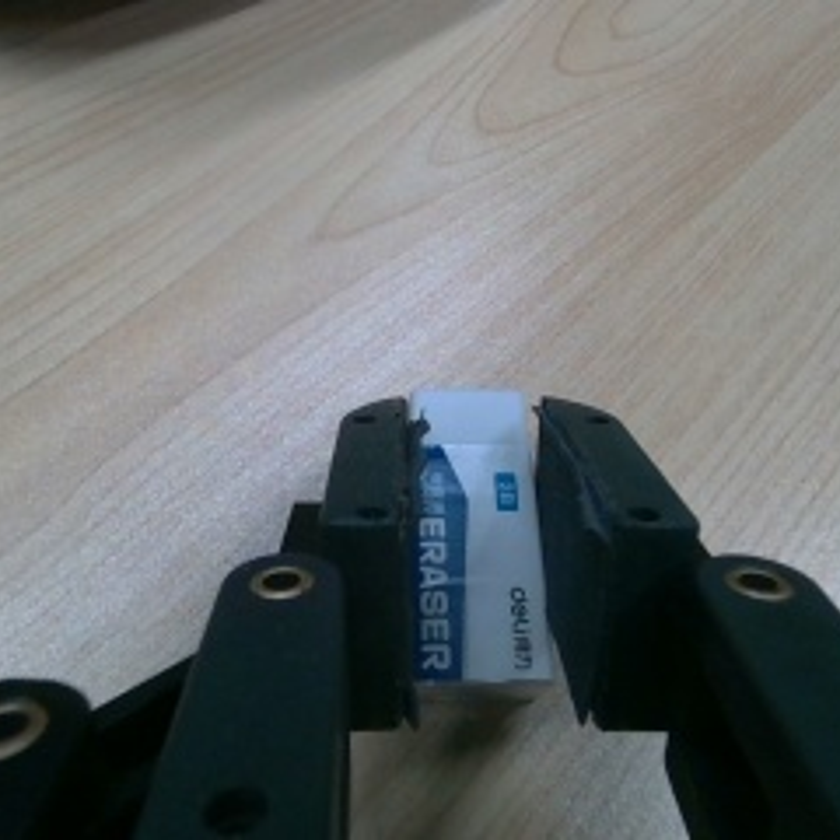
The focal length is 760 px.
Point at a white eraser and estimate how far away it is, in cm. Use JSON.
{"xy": [484, 649], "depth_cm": 8.3}
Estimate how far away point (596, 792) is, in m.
0.10
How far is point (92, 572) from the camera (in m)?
0.11
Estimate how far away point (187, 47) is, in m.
0.17
